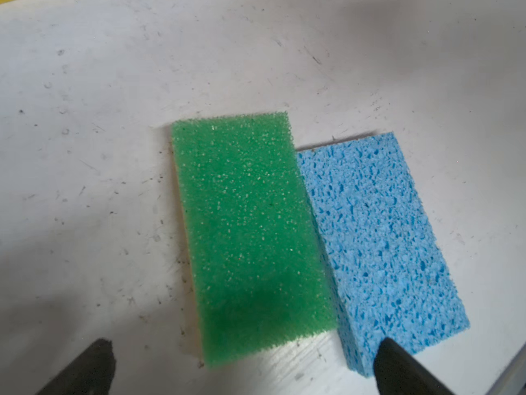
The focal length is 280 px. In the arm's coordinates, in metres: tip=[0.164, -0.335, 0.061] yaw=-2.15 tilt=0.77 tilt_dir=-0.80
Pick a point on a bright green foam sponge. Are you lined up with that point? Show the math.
Bright green foam sponge: pixel (246, 231)
Where the gripper would land, going straight down: (223, 334)
Error right in the image ≈ 0.011 m
Error up in the image ≈ 0.045 m
Image right, in the arm's axes = (cos(yaw), sin(yaw)) = (cos(-2.15), sin(-2.15)) = (-0.547, -0.837)
Image up, in the arm's axes = (-sin(yaw), cos(yaw)) = (0.837, -0.547)
Move = error right × image right + error up × image up = 0.011 × (-0.547, -0.837) + 0.045 × (0.837, -0.547) = (0.032, -0.034) m
Target = tip + move = (0.164, -0.335) + (0.032, -0.034) = (0.196, -0.369) m
Distance to move = √(0.032² + (-0.034)²) = 0.047 m
Lined up (within 0.02 m)? 0.047 ≥ 0.02, so no
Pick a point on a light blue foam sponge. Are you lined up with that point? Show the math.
Light blue foam sponge: pixel (380, 243)
Where the gripper would land, going straight down: (223, 334)
Error right in the image ≈ 0.094 m
Error up in the image ≈ 0.041 m
Image right, in the arm's axes = (cos(yaw), sin(yaw)) = (cos(-2.15), sin(-2.15)) = (-0.547, -0.837)
Image up, in the arm's axes = (-sin(yaw), cos(yaw)) = (0.837, -0.547)
Move = error right × image right + error up × image up = 0.094 × (-0.547, -0.837) + 0.041 × (0.837, -0.547) = (-0.017, -0.101) m
Target = tip + move = (0.164, -0.335) + (-0.017, -0.101) = (0.147, -0.436) m
Distance to move = √((-0.017)² + (-0.101)²) = 0.102 m
Lined up (within 0.02 m)? 0.102 ≥ 0.02, so no
